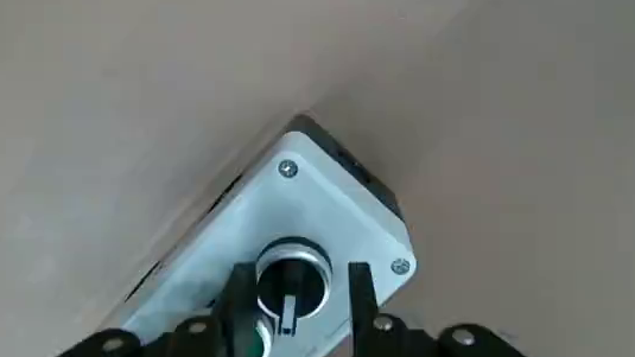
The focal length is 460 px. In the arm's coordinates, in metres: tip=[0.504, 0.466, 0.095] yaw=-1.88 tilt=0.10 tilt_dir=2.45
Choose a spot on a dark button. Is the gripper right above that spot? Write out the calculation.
Dark button: pixel (291, 273)
Going straight down, the gripper lands at: (307, 270)
Error right in the image ≈ -0.005 m
Error up in the image ≈ -0.001 m
Image right, in the arm's axes = (cos(yaw), sin(yaw)) = (cos(-1.88), sin(-1.88)) = (-0.304, -0.953)
Image up, in the arm's axes = (-sin(yaw), cos(yaw)) = (0.953, -0.304)
Move = error right * image right + error up * image up = -0.005 * (-0.304, -0.953) + (-0.001) * (0.953, -0.304) = (0.001, 0.005) m
New position = tip + move = (0.504, 0.466) + (0.001, 0.005) = (0.505, 0.471) m
Distance to move = sqrt(0.001^2 + 0.005^2) = 0.005 m
Lined up (within 0.02 m)? 0.005 < 0.02, so yes
